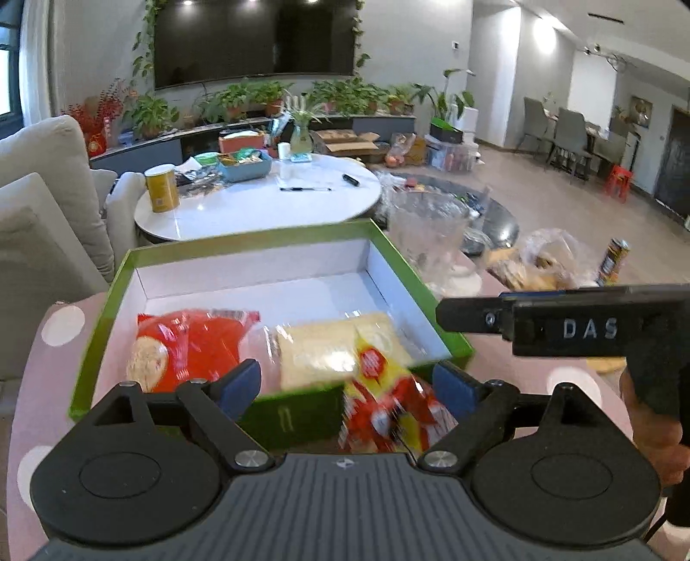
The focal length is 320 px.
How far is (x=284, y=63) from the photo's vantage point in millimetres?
2000

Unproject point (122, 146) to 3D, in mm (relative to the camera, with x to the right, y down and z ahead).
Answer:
(-1552, -1004, 1680)

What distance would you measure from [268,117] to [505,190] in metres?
2.070

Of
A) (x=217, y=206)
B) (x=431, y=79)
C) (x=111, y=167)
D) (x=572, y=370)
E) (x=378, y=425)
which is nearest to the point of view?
(x=378, y=425)

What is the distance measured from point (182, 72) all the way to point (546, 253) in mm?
2428

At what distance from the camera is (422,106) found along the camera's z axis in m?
2.689

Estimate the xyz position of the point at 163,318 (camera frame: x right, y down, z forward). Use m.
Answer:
(-0.154, 0.023, 0.241)

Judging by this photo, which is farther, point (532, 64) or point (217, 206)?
point (532, 64)

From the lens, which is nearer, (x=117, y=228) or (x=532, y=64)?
(x=117, y=228)

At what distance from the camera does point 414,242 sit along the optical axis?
320mm

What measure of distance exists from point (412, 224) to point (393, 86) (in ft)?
9.459

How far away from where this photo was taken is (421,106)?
2678mm

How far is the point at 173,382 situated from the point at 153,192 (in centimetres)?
75.7

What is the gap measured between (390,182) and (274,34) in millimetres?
1851

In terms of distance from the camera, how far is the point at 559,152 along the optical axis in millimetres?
3653

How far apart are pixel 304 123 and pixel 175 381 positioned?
116.4 centimetres

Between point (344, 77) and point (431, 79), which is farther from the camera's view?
point (431, 79)

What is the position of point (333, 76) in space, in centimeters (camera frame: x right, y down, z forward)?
(-10.6, -176.8, 224.3)

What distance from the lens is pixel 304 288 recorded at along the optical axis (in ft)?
1.207

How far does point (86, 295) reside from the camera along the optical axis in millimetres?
432

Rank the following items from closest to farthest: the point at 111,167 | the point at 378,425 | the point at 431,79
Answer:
the point at 378,425 < the point at 111,167 < the point at 431,79

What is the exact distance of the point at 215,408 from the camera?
81mm

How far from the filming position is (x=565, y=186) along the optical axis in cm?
306.8
